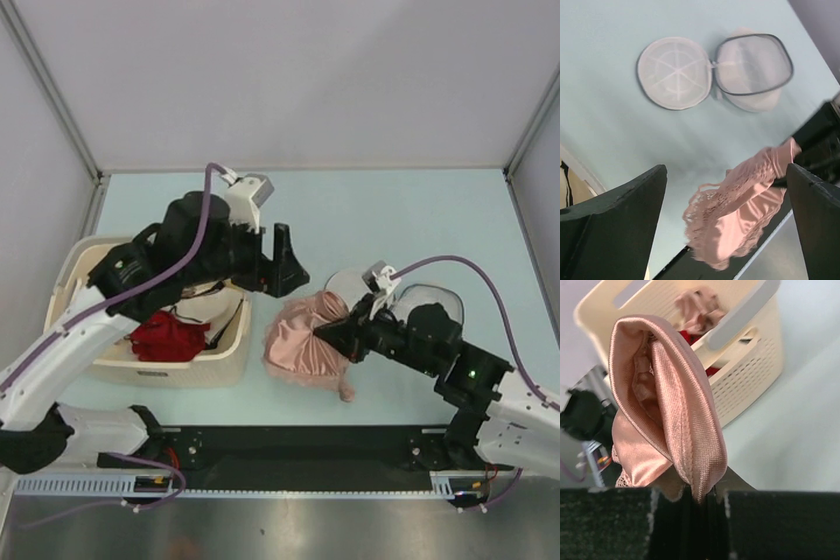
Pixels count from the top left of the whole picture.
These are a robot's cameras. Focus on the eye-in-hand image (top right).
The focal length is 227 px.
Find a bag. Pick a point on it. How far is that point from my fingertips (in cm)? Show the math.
Where the fingertips would meet: pixel (725, 166), depth ≈ 14.9 cm
Bag: pixel (753, 64), depth ≈ 55.1 cm
Ahead = object depth - fingertip depth = 55.1 - 14.9 = 40.2 cm
Right of the fingertips ≈ 6.4 cm
Down from the fingertips ≈ -20.1 cm
Total distance = sqrt(ahead^2 + right^2 + down^2) = sqrt(40.2^2 + 6.4^2 + (-20.1)^2) = 45.4 cm
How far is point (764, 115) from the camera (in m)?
0.576
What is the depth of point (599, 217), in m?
0.072
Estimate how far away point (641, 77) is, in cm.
45.5
